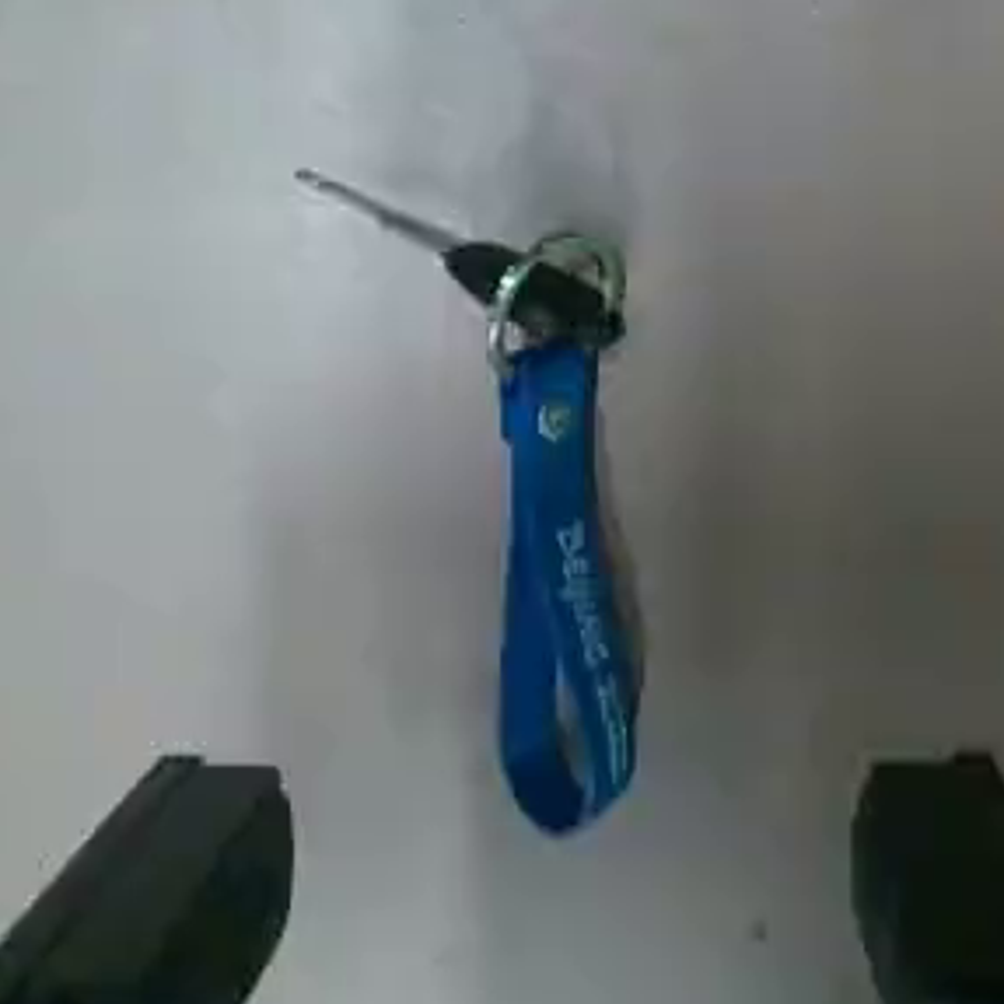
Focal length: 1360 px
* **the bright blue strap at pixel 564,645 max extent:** 9.4 centimeters
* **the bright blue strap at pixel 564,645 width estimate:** 2.0 centimeters
